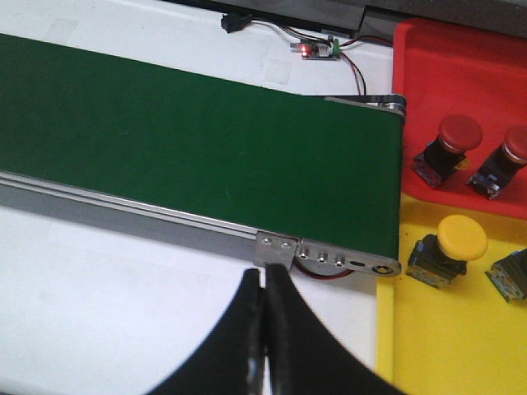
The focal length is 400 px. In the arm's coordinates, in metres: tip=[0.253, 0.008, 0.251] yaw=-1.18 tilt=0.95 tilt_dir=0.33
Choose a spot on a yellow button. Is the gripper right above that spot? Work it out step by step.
Yellow button: at (462, 238)
Where the gripper would land: below the picture
Error right in the picture ~ 0.161 m
Error up in the picture ~ 0.100 m
Picture right, in the arm's axes = (cos(yaw), sin(yaw)) = (cos(-1.18), sin(-1.18)) = (0.381, -0.925)
Picture up, in the arm's axes = (-sin(yaw), cos(yaw)) = (0.925, 0.381)
Move = error right * picture right + error up * picture up = 0.161 * (0.381, -0.925) + 0.100 * (0.925, 0.381) = (0.154, -0.111) m
New position = tip + move = (0.253, 0.008) + (0.154, -0.111) = (0.407, -0.103) m
Length of the move = sqrt(0.154**2 + (-0.111)**2) = 0.190 m
Lined up (within 0.02 m)? 0.190 >= 0.02, so no
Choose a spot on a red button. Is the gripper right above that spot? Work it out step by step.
Red button: at (459, 131)
Where the gripper would land: below the picture
Error right in the picture ~ 0.184 m
Error up in the picture ~ 0.201 m
Picture right, in the arm's axes = (cos(yaw), sin(yaw)) = (cos(-1.18), sin(-1.18)) = (0.381, -0.925)
Picture up, in the arm's axes = (-sin(yaw), cos(yaw)) = (0.925, 0.381)
Move = error right * picture right + error up * picture up = 0.184 * (0.381, -0.925) + 0.201 * (0.925, 0.381) = (0.256, -0.094) m
New position = tip + move = (0.253, 0.008) + (0.256, -0.094) = (0.509, -0.086) m
Length of the move = sqrt(0.256**2 + (-0.094)**2) = 0.273 m
Lined up (within 0.02 m)? 0.273 >= 0.02, so no
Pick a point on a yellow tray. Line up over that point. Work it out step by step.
Yellow tray: at (454, 339)
Where the gripper would land: below the picture
Error right in the picture ~ 0.175 m
Error up in the picture ~ 0.045 m
Picture right, in the arm's axes = (cos(yaw), sin(yaw)) = (cos(-1.18), sin(-1.18)) = (0.381, -0.925)
Picture up, in the arm's axes = (-sin(yaw), cos(yaw)) = (0.925, 0.381)
Move = error right * picture right + error up * picture up = 0.175 * (0.381, -0.925) + 0.045 * (0.925, 0.381) = (0.108, -0.145) m
New position = tip + move = (0.253, 0.008) + (0.108, -0.145) = (0.361, -0.137) m
Length of the move = sqrt(0.108**2 + (-0.145)**2) = 0.181 m
Lined up already (within 0.02 m)? 0.181 >= 0.02, so no
